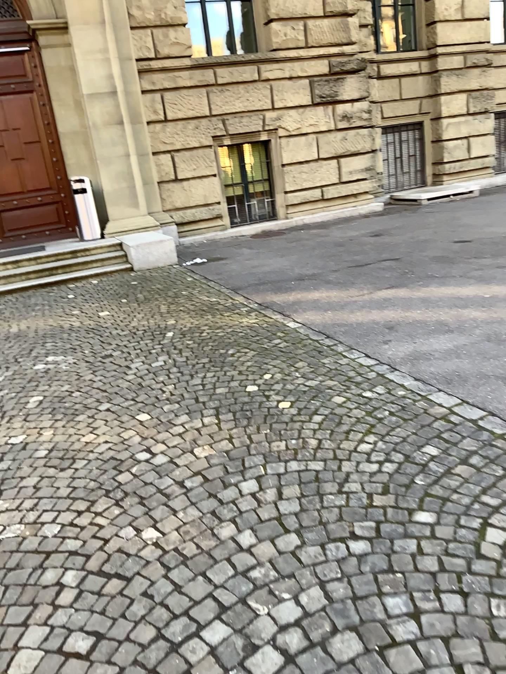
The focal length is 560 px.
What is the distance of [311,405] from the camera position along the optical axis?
10.8 ft

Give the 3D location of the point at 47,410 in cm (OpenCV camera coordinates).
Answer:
(-136, 54, 372)

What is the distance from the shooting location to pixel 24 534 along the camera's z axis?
246 centimetres

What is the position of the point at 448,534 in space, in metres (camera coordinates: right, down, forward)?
(0.74, 0.78, 2.12)

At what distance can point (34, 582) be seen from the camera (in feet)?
7.12

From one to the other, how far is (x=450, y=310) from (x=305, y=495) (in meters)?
2.70

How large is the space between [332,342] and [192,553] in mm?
2336

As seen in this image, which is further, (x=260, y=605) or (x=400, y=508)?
(x=400, y=508)

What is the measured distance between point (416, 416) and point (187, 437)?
4.13 feet

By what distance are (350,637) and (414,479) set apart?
0.88m

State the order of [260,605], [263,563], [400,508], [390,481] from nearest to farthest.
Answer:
1. [260,605]
2. [263,563]
3. [400,508]
4. [390,481]

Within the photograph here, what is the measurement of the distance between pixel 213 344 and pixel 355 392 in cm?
148

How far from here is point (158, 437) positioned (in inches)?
124

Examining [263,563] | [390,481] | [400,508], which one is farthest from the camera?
[390,481]

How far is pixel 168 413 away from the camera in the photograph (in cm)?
342

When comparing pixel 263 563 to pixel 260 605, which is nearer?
pixel 260 605

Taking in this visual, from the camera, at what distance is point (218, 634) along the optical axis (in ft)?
6.00

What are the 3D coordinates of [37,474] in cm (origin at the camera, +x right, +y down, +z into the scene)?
(-113, 76, 294)

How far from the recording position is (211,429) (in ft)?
10.4

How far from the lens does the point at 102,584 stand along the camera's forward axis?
2104mm

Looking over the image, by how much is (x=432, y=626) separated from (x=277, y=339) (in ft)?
9.37

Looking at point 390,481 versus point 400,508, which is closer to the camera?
point 400,508

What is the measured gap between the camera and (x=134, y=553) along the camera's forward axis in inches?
88.7
